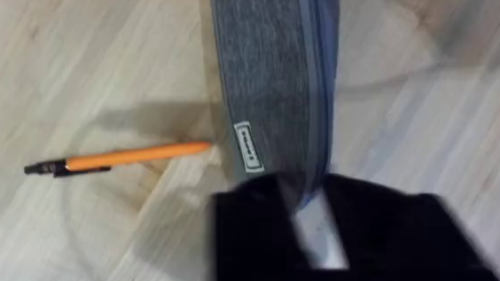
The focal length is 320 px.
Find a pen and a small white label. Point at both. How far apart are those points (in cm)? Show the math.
Pen: at (76, 165), depth: about 25.4 cm
Small white label: at (252, 161), depth: about 22.8 cm
Difference across the image: about 13.6 cm
Depth difference = 25.4 - 22.8 = 2.6 cm
Distance = sqrt(difference across the image^2 + depth difference^2) = sqrt(13.6^2 + 2.6^2) = 13.8 cm
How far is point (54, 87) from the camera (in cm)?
26.0
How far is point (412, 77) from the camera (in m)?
0.284
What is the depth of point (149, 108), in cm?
26.6
